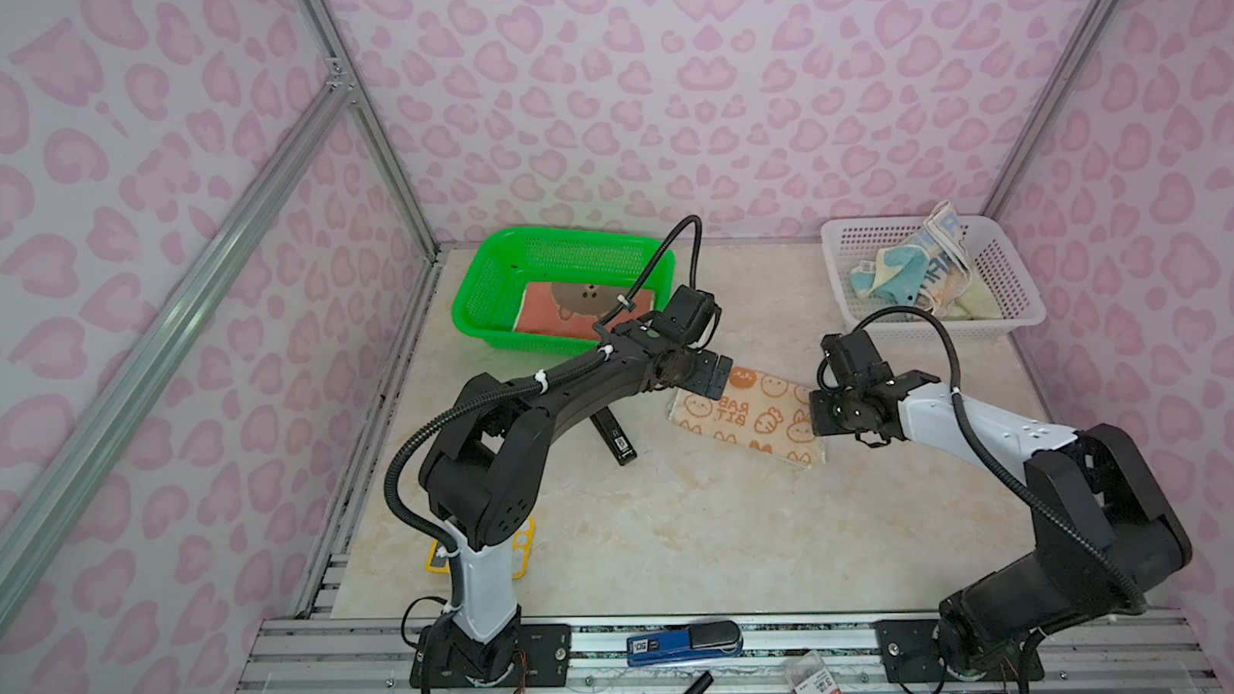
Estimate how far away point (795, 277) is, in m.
1.18
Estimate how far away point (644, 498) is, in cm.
88.5
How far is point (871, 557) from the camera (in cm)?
82.6
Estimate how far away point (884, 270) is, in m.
1.09
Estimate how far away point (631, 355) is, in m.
0.65
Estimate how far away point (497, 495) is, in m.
0.49
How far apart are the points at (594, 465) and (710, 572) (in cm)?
24.2
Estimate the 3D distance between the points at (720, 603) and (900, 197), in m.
0.84
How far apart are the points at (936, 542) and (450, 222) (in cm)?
107.7
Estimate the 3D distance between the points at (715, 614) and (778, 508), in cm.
17.6
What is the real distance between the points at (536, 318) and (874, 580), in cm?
70.5
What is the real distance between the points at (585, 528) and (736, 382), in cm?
34.0
